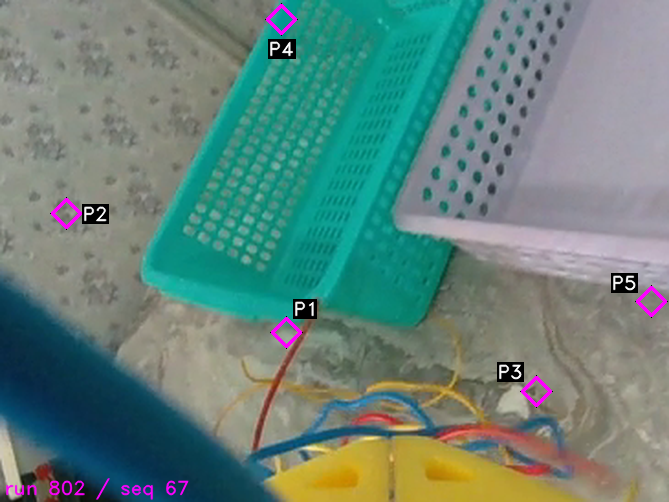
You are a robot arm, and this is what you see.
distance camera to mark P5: 360 mm
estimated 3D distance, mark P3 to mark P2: 611 mm
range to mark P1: 584 mm
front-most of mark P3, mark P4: mark P3
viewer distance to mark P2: 825 mm
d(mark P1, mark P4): 274 mm
